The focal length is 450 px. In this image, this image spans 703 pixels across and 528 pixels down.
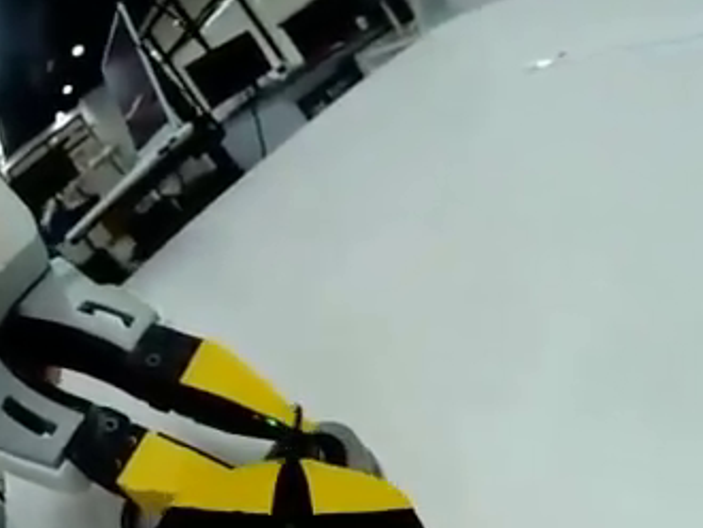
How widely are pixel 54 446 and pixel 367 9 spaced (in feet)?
8.242

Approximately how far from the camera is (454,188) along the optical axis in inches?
11.04

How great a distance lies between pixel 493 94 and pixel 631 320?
1.002ft

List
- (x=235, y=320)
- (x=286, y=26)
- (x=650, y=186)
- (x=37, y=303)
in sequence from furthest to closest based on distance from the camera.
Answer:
(x=286, y=26) → (x=235, y=320) → (x=650, y=186) → (x=37, y=303)

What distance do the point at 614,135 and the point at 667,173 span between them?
0.060m

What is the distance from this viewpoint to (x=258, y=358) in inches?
9.47

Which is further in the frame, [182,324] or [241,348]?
[182,324]

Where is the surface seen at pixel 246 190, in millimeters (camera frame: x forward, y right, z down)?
(587, -141, -98)

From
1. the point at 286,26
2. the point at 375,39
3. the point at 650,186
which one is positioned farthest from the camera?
the point at 286,26

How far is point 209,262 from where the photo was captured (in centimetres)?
42.0

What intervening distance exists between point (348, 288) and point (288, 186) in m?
0.273

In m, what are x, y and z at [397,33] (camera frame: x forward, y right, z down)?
(2.055, 0.260, -1.155)

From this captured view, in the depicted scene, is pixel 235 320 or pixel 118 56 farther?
pixel 118 56

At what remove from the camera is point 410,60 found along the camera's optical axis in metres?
0.770

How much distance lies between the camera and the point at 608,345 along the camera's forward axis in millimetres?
133

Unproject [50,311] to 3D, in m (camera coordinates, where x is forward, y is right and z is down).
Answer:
(0.146, -0.116, 0.021)

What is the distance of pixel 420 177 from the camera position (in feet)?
1.053

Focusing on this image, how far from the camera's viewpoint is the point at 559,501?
0.335 ft

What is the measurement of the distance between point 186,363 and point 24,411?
61 millimetres

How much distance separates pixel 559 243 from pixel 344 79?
2054 mm

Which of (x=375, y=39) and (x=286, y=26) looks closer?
(x=375, y=39)

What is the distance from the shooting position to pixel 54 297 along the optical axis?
0.496 feet

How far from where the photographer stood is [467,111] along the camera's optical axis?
0.382 meters
